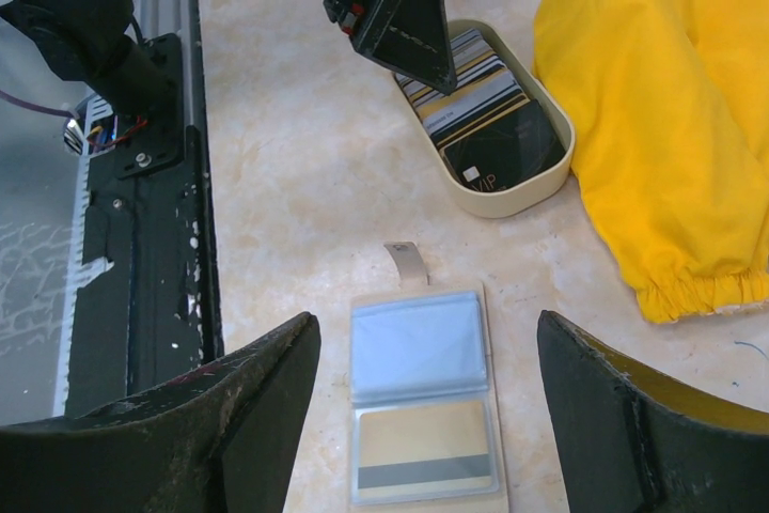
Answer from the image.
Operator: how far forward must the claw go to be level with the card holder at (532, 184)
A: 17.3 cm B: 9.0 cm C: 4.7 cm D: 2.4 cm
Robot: A
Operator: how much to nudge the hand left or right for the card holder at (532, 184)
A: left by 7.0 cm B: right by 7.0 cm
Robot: B
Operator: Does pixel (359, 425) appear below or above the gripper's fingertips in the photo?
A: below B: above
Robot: A
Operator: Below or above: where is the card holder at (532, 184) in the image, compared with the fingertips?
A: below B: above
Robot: B
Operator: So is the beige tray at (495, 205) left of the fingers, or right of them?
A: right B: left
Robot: A
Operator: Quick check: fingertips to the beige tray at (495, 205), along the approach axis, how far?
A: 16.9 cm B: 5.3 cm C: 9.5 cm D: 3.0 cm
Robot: A
